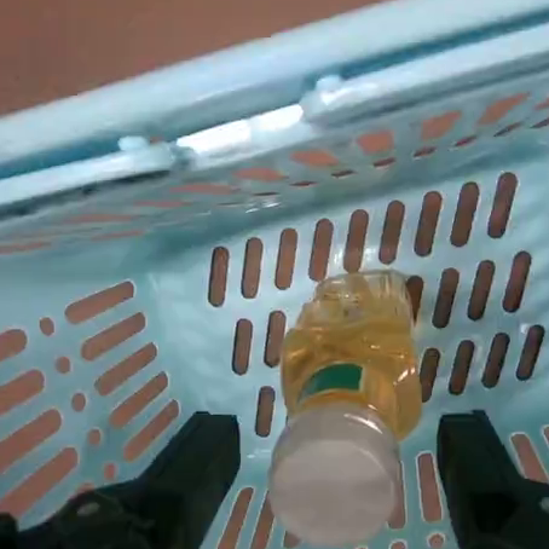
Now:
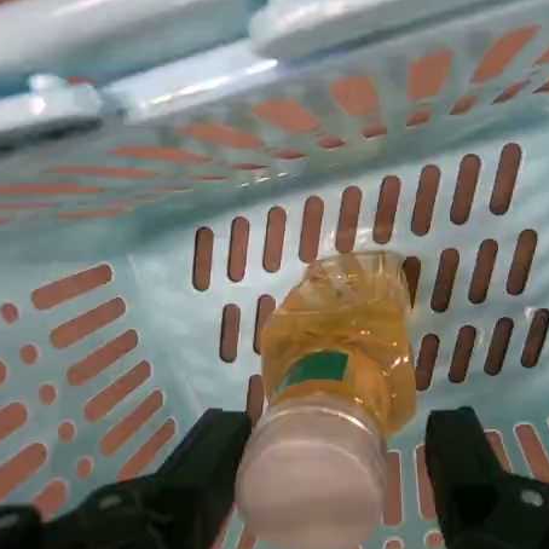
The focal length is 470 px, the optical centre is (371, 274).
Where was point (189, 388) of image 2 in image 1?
[202, 398]
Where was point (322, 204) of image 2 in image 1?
[331, 227]
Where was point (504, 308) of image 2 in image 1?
[501, 325]
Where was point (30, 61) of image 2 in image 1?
[123, 127]
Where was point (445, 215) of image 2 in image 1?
[446, 238]
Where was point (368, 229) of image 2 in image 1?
[374, 249]
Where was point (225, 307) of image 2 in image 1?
[238, 322]
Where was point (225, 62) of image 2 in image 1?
[276, 125]
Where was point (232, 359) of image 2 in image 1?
[244, 371]
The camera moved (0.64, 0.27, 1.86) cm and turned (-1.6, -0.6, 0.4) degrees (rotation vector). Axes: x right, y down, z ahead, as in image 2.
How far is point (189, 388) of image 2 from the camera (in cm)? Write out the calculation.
In image 1: (202, 398)
Lens distortion: small
With the camera's turn undone = (202, 398) rotated by (1.6, 0.6, -0.4) degrees = (210, 385)
Shift in x = 210 - 189 = 21 px
Pixels from centre = 210 - 371 = -161 px
Depth = (focal length * move right - pixels from centre * move ahead) / shift = (470 * 0.64 - (-161) * 1.86) / 21 = (300.8 - (-299.46)) / 21 = 600.26 / 21 = 28.6 cm
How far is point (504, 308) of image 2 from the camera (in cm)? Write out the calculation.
In image 1: (501, 325)
Lens distortion: small
With the camera's turn undone = (501, 325) rotated by (1.6, 0.6, -0.4) degrees = (506, 311)
Shift in y = 311 - 308 = 3 px, too small to triangulate
Depth by eye ~ 26.8 cm
